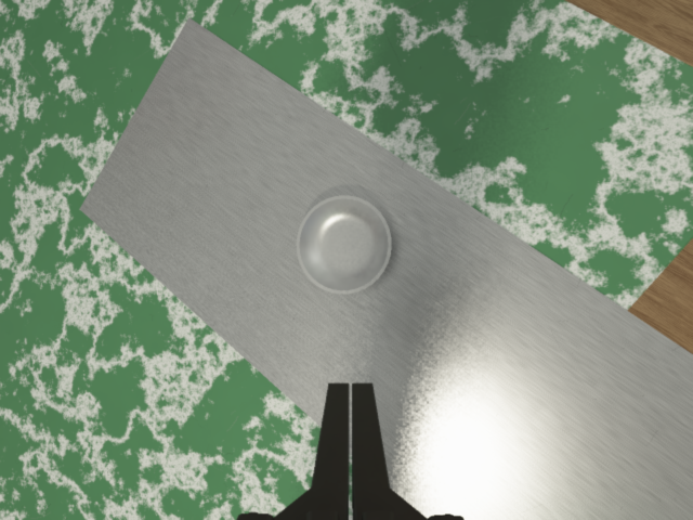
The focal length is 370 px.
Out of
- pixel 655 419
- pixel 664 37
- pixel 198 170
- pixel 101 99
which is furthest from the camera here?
pixel 664 37

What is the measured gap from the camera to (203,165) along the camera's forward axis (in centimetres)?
37.7

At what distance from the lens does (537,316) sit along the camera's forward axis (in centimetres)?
29.8

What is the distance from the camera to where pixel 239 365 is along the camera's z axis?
36.7 cm

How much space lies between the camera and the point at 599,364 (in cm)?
28.7

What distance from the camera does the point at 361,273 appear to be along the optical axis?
328mm

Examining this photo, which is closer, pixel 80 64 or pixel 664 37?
pixel 80 64

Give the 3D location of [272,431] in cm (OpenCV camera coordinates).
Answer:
(-7.2, 16.7, 35.8)

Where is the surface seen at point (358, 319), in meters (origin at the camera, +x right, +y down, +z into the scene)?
(0.011, 0.054, 0.335)

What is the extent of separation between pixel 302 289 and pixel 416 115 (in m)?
0.188

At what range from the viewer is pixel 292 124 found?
13.86 inches

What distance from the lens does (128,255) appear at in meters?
0.402

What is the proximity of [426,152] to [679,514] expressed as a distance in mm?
337

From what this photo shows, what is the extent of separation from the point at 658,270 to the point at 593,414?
121 mm

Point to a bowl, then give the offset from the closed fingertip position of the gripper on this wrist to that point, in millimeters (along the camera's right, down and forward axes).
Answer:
(343, 244), offset (-4, -64, 209)

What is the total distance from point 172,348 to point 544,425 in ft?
1.167

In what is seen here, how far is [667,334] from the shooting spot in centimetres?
99.4

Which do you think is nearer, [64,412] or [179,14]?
[179,14]
